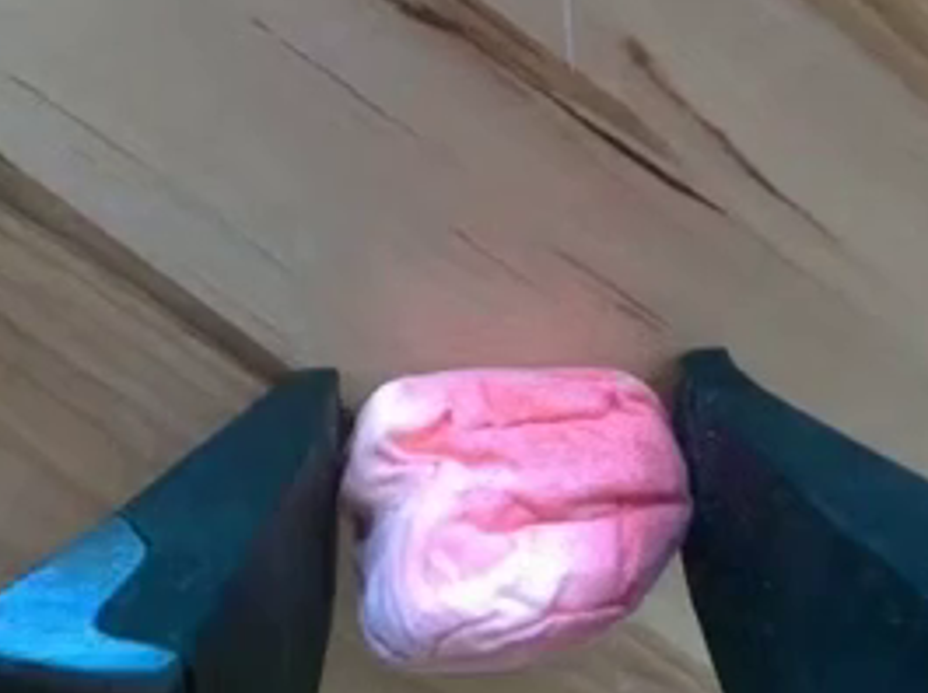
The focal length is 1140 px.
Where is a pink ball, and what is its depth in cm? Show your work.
Position in the image: (513, 467)
Opposite edges: (359, 524), (688, 515)
Span in the image = √((688 − 359)² + (524 − 515)²) = 329 px
True span ≈ 2.7 cm
Distance from the camera = focal length × true span / span in the image = 1140 × 2.7 / 329 = 9.4 cm
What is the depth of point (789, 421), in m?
0.091
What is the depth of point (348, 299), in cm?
10.6
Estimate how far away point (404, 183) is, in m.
0.102
